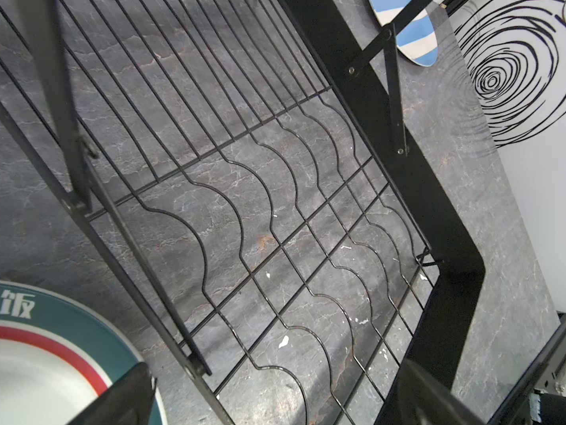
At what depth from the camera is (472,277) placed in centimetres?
29.9

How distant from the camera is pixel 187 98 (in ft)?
0.74

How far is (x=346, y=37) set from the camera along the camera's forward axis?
10.90 inches

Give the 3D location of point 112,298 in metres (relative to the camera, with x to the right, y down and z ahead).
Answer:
(-0.112, 0.053, 0.169)

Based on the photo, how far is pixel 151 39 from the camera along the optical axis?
0.22 m

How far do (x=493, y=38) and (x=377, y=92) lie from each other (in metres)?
0.60

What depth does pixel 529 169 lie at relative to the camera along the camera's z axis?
0.61 metres

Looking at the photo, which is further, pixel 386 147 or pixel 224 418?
pixel 386 147

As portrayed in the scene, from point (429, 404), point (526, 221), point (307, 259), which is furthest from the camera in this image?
point (526, 221)

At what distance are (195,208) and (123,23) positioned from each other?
0.15m

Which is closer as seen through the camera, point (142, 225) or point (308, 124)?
point (142, 225)

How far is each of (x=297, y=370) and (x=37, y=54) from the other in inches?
9.26

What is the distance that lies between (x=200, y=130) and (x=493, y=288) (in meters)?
0.50

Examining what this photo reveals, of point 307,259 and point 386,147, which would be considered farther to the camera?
point 386,147

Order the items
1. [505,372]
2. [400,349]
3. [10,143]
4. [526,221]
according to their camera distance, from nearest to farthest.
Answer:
[10,143], [400,349], [505,372], [526,221]

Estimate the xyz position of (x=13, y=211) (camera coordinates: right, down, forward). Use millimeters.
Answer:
(-162, -1, 155)

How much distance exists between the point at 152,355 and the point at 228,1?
0.32 m

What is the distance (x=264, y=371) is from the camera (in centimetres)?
20.6

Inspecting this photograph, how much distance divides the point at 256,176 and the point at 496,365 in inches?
17.14

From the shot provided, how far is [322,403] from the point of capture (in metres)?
0.23

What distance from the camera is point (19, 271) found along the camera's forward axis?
150 millimetres

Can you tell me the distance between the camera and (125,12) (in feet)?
0.71

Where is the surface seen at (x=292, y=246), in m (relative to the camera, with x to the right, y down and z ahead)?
(0.008, 0.030, 0.245)
